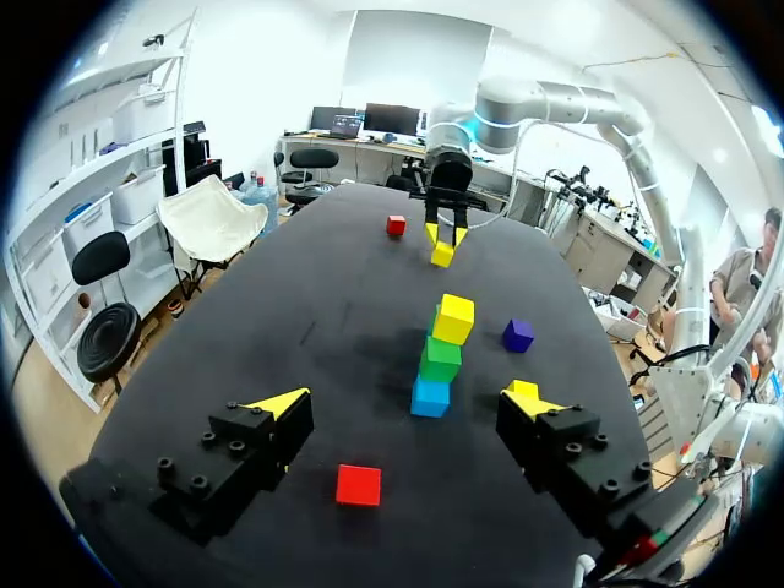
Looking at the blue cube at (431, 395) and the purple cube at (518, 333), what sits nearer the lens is the blue cube.
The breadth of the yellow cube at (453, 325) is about 3 cm.
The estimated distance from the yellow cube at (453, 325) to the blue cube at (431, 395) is 7 cm.
